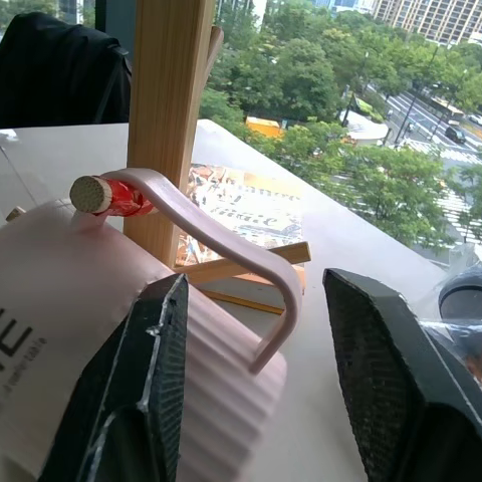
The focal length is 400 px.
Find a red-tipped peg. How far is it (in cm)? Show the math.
Pixel: (108, 195)
Edges: (108, 215), (116, 180)
Apparent size = √((116 − 108)² + (215 − 180)²) = 36 px
Real size ≈ 1.2 cm
Distance = focal length × real size ÷ apparent size = 400 × 1.2 ÷ 36 = 13.3 cm
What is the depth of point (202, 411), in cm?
12.3
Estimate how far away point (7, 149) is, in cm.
50.1
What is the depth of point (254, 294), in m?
0.319
